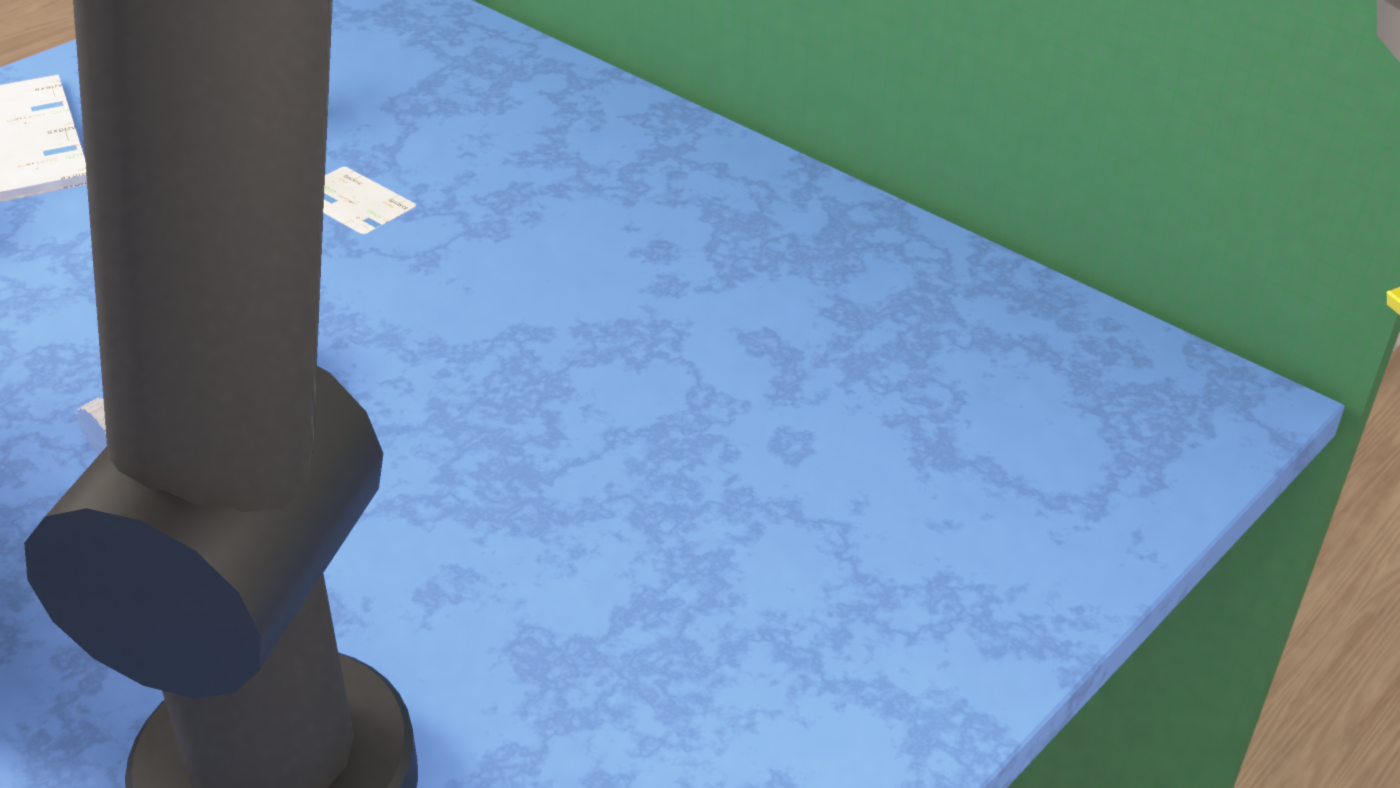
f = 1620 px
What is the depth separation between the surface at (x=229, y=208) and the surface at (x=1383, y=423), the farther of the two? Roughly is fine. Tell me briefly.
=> About 1773 millimetres further away.
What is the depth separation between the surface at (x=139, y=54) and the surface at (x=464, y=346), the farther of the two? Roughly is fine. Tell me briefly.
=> About 608 millimetres further away.
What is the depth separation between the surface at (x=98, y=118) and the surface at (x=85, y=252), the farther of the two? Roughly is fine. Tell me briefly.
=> About 661 millimetres further away.
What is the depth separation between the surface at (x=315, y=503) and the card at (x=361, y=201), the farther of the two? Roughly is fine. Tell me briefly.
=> About 568 millimetres further away.
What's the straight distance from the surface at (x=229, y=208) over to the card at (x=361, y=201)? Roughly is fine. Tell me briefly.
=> Close to 717 millimetres.
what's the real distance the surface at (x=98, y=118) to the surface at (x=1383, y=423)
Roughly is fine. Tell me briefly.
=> About 2144 millimetres.
